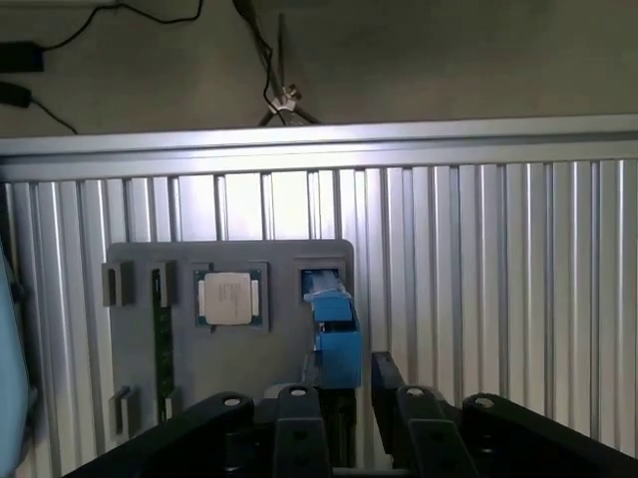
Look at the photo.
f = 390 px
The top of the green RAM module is 0.9 inches above the table.
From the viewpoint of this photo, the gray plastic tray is 13.1 inches away.
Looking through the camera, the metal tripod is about 31.2 inches away.
